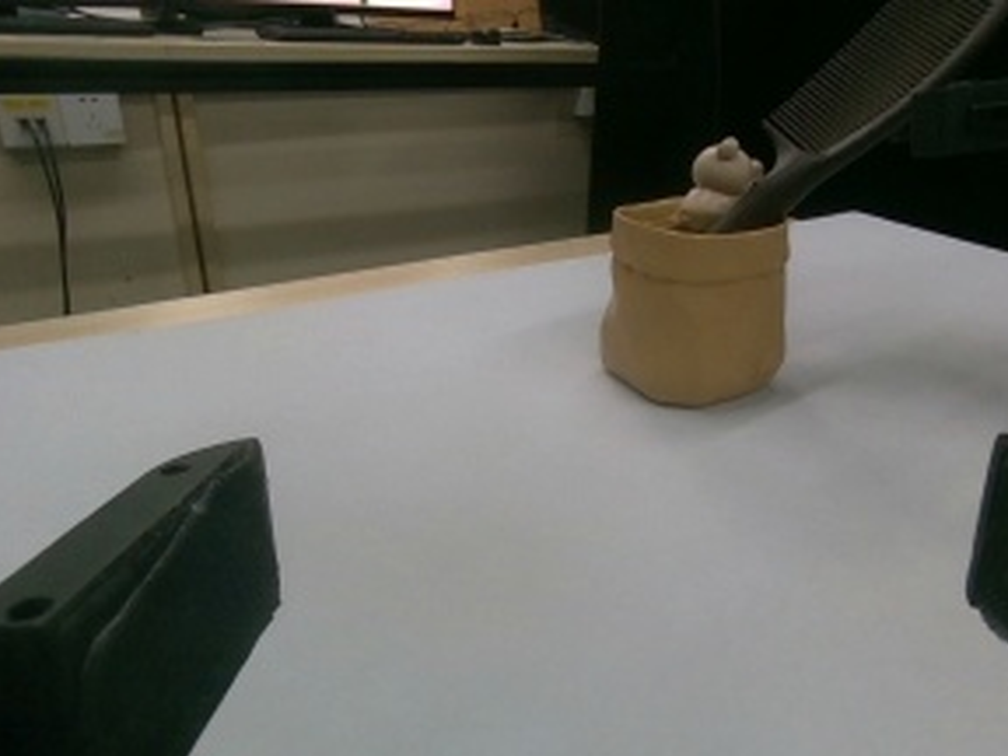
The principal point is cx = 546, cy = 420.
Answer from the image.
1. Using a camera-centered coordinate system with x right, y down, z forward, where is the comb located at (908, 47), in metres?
[0.143, -0.149, 0.300]
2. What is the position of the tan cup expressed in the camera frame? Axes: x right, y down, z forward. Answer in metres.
[0.059, -0.042, 0.314]
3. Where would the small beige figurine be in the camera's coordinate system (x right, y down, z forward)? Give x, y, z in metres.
[0.077, -0.111, 0.335]
